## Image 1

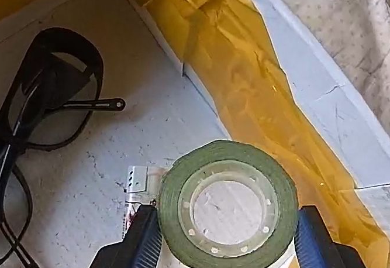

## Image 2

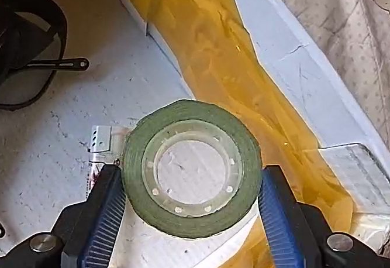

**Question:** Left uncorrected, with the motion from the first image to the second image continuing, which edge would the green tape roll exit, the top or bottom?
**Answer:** top

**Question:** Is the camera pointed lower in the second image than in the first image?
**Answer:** yes

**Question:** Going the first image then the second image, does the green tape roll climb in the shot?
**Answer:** yes

